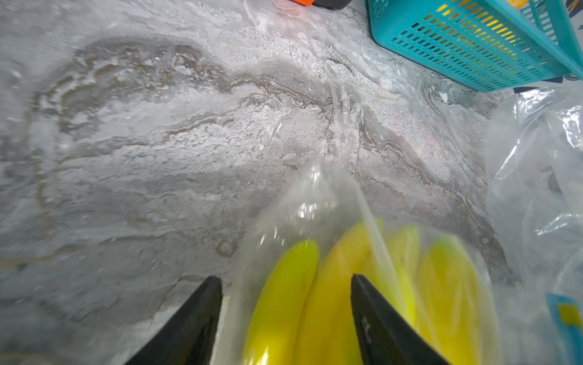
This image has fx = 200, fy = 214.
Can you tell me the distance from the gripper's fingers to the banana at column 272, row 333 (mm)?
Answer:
40
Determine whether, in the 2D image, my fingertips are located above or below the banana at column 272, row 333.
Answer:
above
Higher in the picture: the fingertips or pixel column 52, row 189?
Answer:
pixel column 52, row 189
